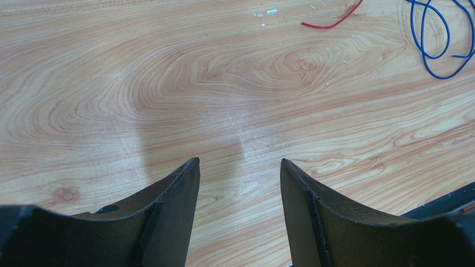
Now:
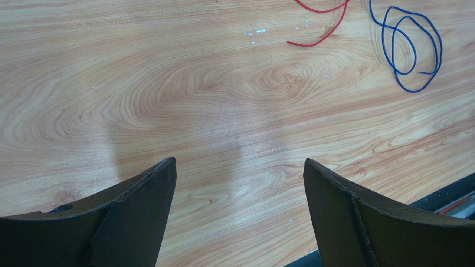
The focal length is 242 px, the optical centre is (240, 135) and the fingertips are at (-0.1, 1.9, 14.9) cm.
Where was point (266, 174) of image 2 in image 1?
[276, 170]
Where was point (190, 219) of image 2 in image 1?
[195, 217]
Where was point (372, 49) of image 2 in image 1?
[398, 30]
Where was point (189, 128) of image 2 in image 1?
[193, 120]
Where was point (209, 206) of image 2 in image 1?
[214, 203]
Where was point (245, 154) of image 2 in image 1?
[253, 149]
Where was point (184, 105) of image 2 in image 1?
[187, 96]
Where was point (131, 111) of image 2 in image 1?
[130, 103]
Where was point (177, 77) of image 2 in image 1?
[179, 65]
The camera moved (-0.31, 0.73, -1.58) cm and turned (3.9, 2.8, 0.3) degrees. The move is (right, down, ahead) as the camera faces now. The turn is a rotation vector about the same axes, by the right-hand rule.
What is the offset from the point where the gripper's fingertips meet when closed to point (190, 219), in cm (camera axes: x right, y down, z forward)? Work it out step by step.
Match in image 1: (195, 217)
Lens distortion: small
Without the rotation = (195, 217) rotated by (-3.9, -2.8, -0.3) degrees = (182, 237)
Shift in y = 237 - 219 = 18 px
Pixels from centre = 237 - 135 = 102 px
Depth = (focal length * move down - pixels from centre * move ahead) / shift = (242 * 0.73 - 102 * (-1.58)) / 18 = (176.66 - (-161.16)) / 18 = 337.82 / 18 = 18.8 cm
Right of the camera = (x - centre x) * depth / focal length = (190 - 240) * 18.8 / 242 = -3.9 cm
Down from the camera = (y - centre y) * depth / focal length = (219 - 135) * 18.8 / 242 = 6.5 cm
Offset = (right, down, depth) - fingertips = (-3.9, 6.5, 18.8) - (-0.1, 1.9, 14.9) = (-3.8, 4.6, 3.9) cm
Between the fingers? no
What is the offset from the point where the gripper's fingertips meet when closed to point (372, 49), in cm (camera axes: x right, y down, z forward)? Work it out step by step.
Match in image 1: (398, 30)
Lens distortion: small
Without the rotation = (398, 30) rotated by (-3.9, -2.8, -0.3) degrees = (377, 51)
Shift in x = 377 - 372 = 5 px, too small to triangulate
Estimated depth ~ 25.7 cm
Right of the camera ~ 14.2 cm
Down from the camera ~ -9.3 cm
Offset = (right, down, depth) - fingertips = (14.2, -9.3, 25.7) - (-0.1, 1.9, 14.9) = (14.3, -11.2, 10.8) cm
Between the fingers? no
